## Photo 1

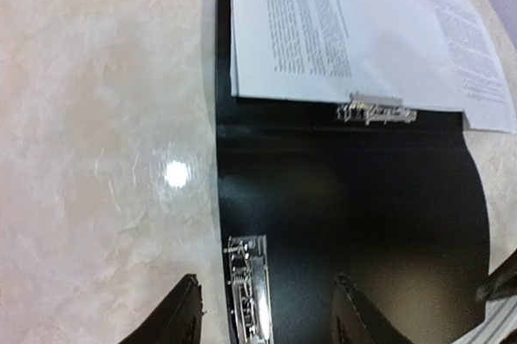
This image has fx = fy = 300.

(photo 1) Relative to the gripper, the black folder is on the right.
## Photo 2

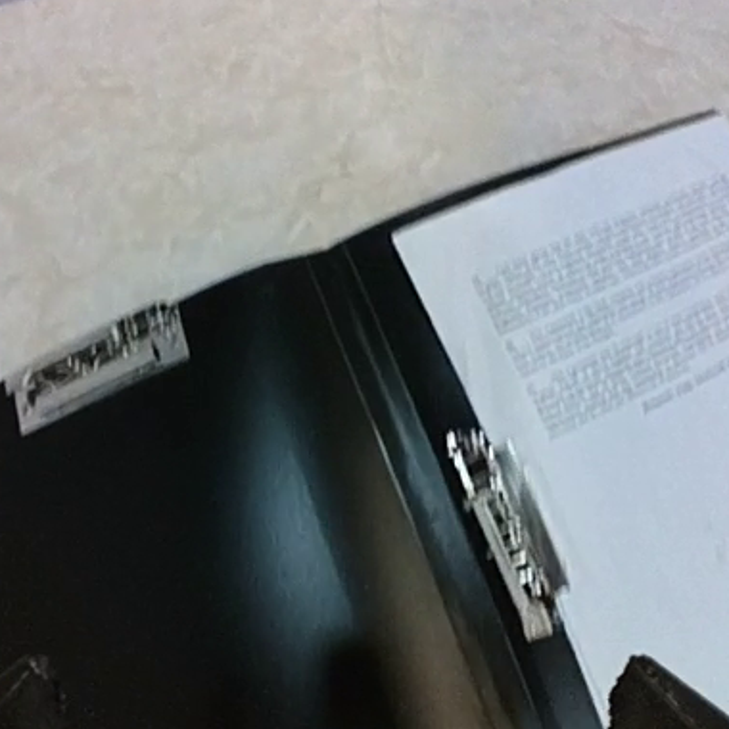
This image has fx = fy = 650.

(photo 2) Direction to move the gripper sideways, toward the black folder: left.
